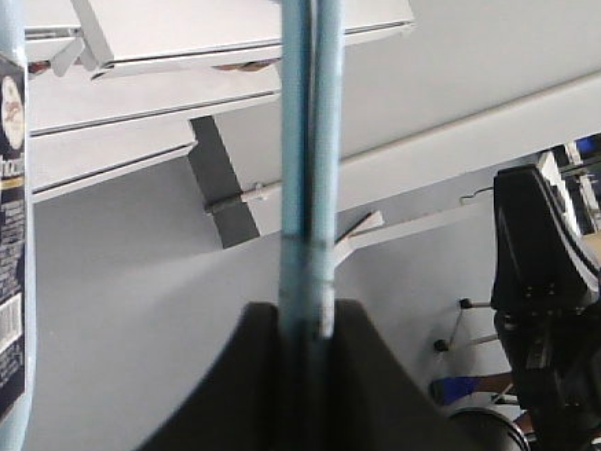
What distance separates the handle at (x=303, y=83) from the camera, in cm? It's 10.0cm away.
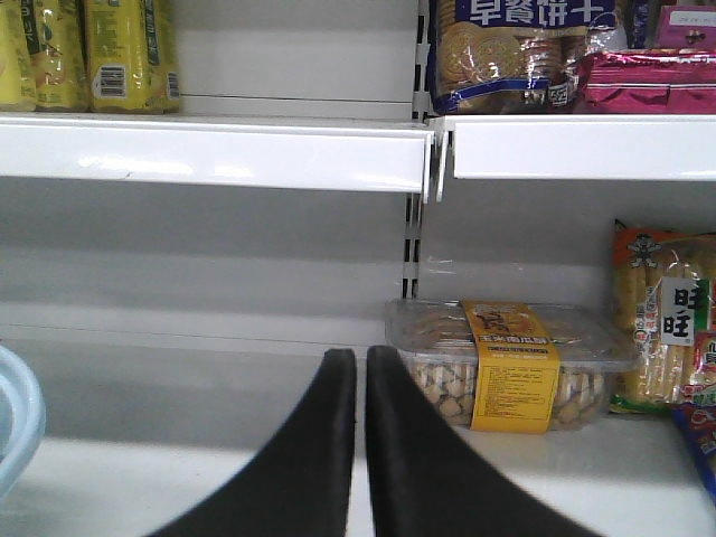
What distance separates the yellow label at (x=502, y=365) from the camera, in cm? It's 50.8cm away.
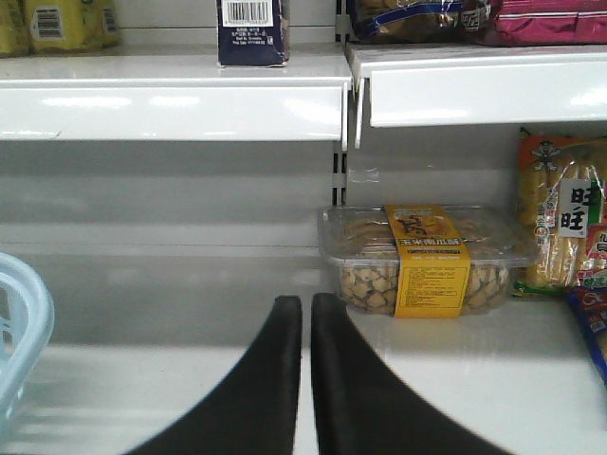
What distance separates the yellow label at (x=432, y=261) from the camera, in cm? It's 49.3cm away.
